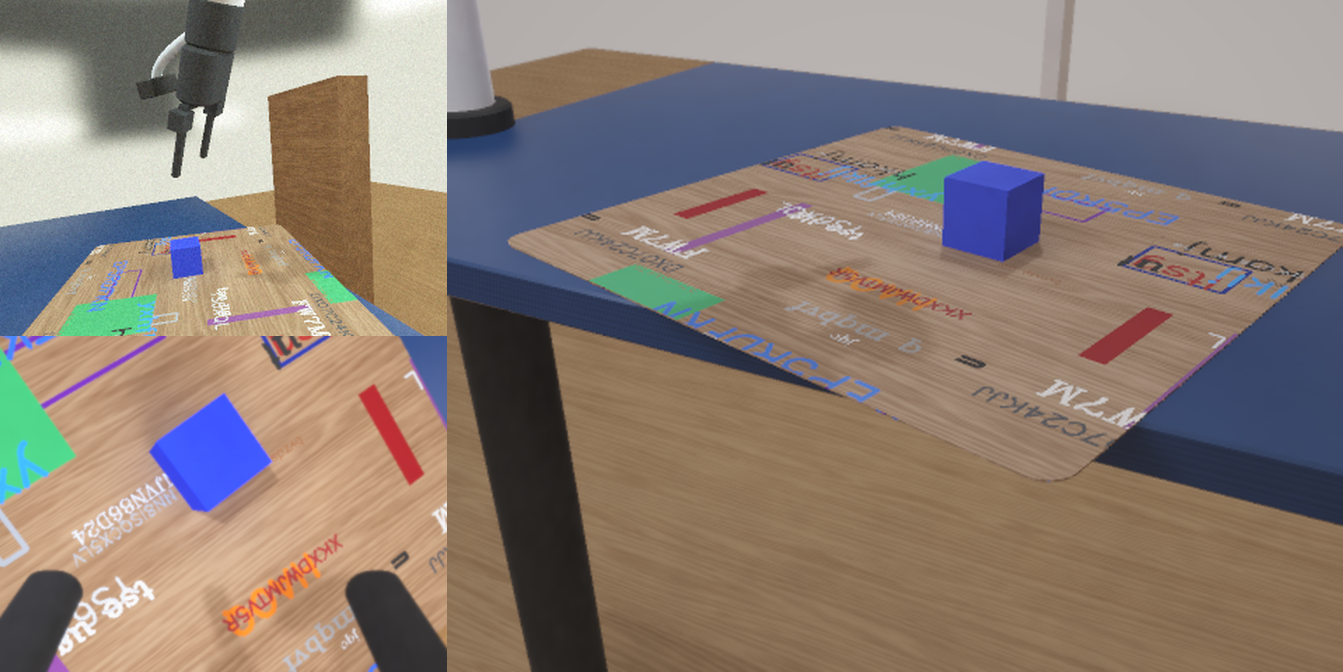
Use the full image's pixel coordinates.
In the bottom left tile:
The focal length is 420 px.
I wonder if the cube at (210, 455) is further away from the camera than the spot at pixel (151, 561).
no

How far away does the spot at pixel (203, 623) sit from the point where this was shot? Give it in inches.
11.2 inches

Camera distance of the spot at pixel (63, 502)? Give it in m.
0.261 meters

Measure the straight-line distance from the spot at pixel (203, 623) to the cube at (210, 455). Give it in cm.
11.8 centimeters

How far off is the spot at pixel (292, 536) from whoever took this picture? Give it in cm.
30.0 centimeters

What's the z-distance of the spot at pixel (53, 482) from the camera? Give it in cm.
26.0 centimeters

